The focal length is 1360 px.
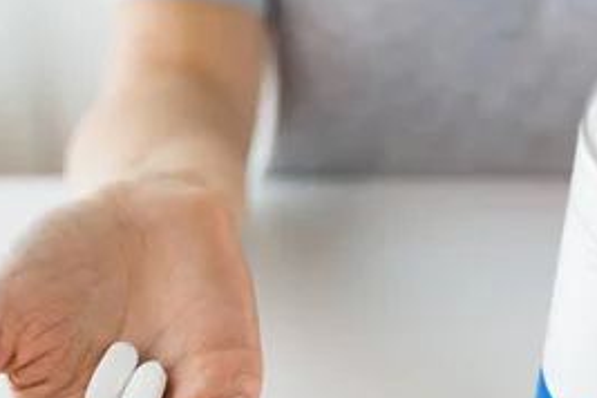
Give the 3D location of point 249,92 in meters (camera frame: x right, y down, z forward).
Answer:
(-0.03, -0.06, 0.80)

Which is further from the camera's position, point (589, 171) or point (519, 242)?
point (519, 242)

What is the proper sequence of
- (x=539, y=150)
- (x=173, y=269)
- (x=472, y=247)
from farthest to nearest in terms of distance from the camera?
(x=539, y=150) → (x=472, y=247) → (x=173, y=269)

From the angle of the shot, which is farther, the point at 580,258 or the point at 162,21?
the point at 162,21

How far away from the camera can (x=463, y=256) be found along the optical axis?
71cm

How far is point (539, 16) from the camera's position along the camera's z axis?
800 mm

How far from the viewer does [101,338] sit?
0.55 metres

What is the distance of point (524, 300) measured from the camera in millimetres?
681

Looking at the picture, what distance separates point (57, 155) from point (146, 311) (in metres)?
0.66

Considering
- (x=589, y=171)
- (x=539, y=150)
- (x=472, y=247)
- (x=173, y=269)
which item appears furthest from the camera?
(x=539, y=150)

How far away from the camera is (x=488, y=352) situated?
0.65 meters

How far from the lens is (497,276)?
2.29ft

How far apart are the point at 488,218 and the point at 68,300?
10.8 inches

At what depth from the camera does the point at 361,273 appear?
701 mm

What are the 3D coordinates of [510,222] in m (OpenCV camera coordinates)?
(0.12, 0.01, 0.74)

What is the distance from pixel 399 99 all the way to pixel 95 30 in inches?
15.1

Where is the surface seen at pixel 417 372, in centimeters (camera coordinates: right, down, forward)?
(6, 8, 64)

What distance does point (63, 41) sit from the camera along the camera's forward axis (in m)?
1.13

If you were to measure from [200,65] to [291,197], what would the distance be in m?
0.09

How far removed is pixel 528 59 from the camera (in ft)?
2.66

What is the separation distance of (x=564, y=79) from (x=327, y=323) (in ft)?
0.81

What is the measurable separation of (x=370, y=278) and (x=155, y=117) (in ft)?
0.47

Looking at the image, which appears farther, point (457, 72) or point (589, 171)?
point (457, 72)
